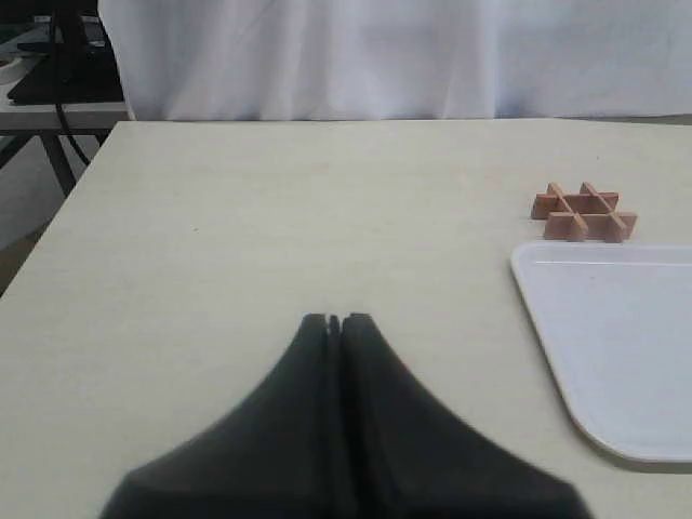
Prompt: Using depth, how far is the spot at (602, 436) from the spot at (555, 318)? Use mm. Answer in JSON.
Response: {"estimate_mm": 97}

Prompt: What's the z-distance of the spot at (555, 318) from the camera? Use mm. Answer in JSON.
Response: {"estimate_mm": 381}

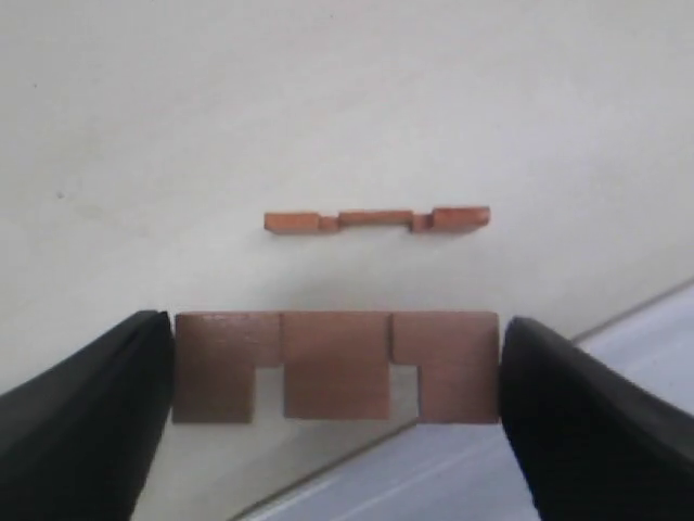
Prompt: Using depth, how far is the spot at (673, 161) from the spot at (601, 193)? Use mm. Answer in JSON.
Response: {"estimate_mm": 29}

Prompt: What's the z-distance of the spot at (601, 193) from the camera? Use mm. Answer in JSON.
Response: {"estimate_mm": 196}

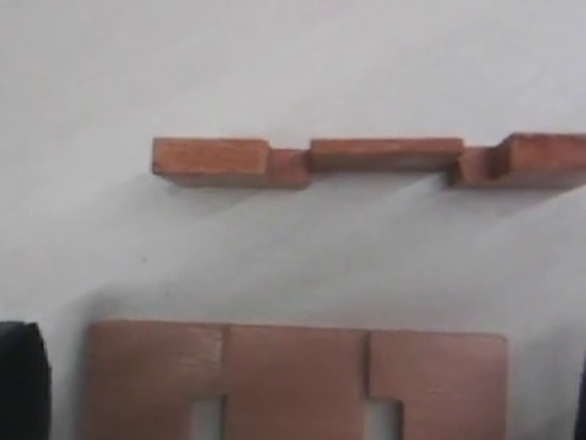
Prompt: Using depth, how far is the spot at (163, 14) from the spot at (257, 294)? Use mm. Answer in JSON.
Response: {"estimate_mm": 57}

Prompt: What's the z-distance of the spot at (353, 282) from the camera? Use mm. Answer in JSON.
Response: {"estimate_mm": 141}

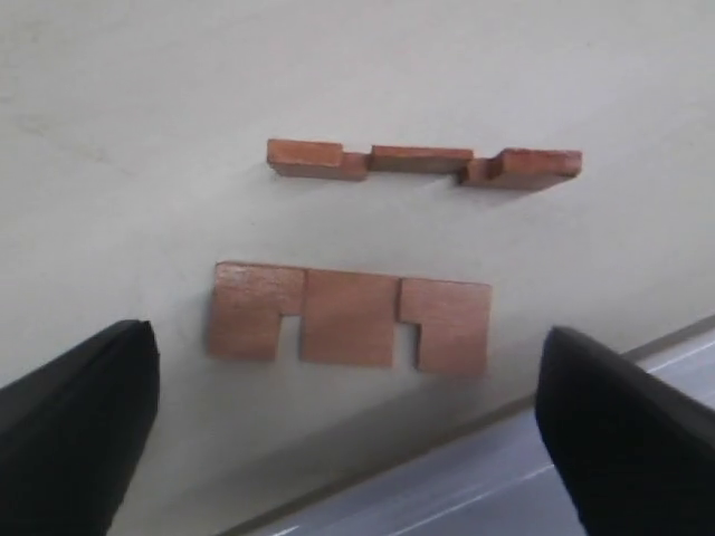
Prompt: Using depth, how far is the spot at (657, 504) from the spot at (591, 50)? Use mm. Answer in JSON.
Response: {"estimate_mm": 121}

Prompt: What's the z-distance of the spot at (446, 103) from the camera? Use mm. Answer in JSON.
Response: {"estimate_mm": 155}

